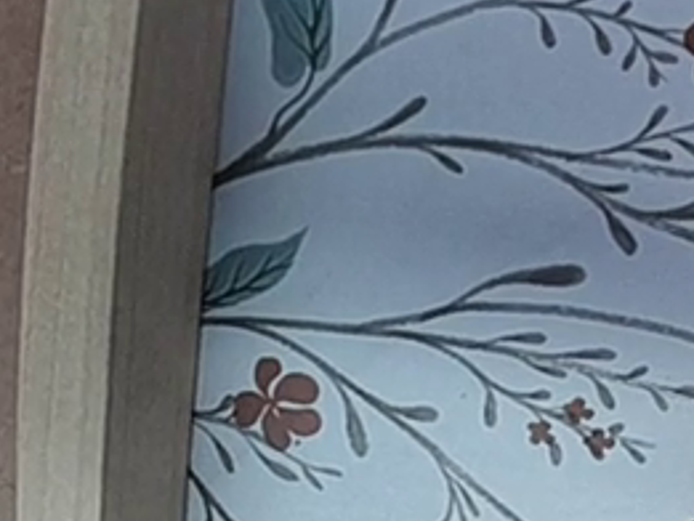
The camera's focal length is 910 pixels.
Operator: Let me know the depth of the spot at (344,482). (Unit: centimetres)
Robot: roughly 15 centimetres
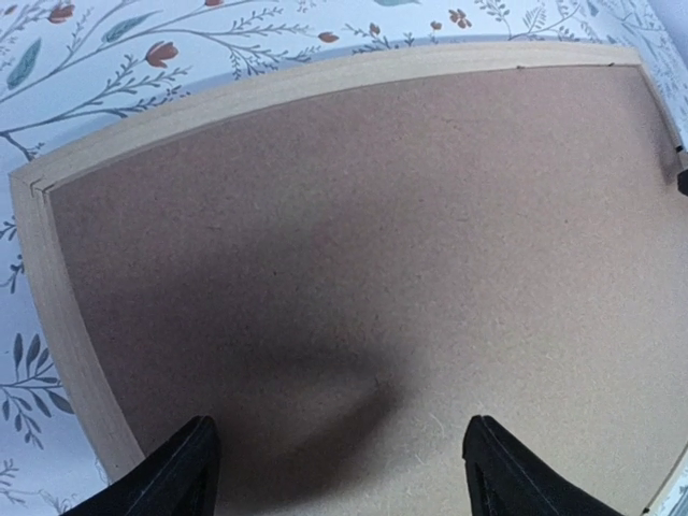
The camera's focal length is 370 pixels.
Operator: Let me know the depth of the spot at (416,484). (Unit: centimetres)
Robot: roughly 12 centimetres
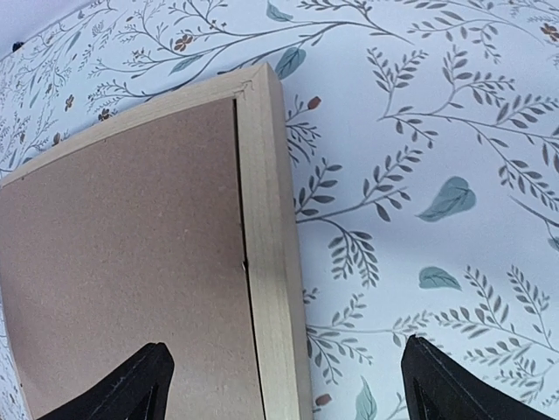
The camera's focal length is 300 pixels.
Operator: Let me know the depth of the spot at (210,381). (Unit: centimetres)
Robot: roughly 14 centimetres
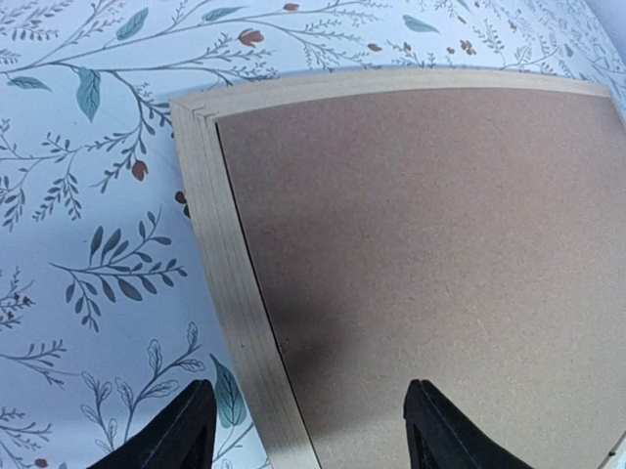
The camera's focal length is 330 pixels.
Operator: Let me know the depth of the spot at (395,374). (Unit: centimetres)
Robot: roughly 14 centimetres
